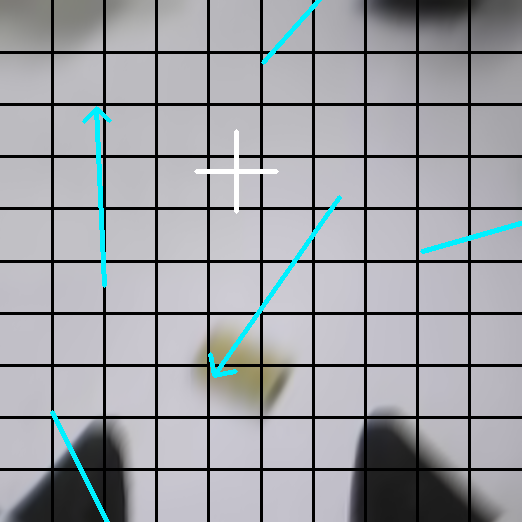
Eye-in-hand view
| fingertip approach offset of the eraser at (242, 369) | 173 millimeters |
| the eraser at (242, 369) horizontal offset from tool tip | Right: 4 millimeters |
